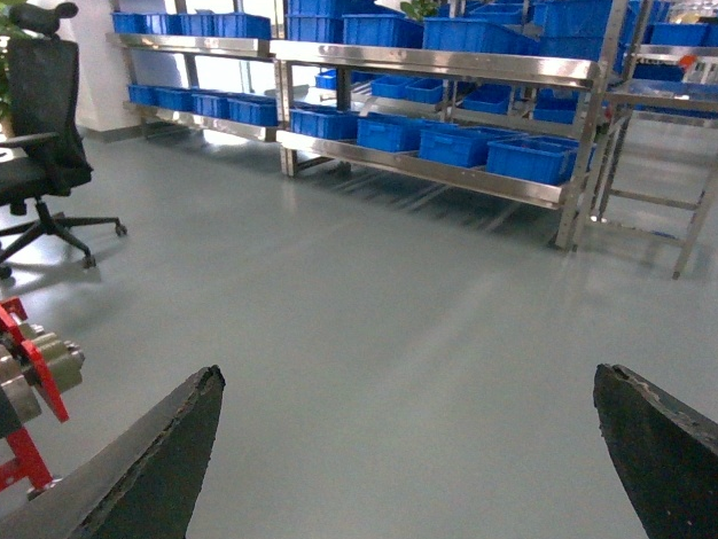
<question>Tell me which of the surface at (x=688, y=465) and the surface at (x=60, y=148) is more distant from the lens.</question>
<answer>The surface at (x=60, y=148).</answer>
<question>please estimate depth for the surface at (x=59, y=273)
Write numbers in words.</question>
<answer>Two hundred twelve centimetres.</answer>
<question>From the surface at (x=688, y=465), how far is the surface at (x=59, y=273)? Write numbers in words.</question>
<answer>Two hundred forty-nine centimetres.</answer>
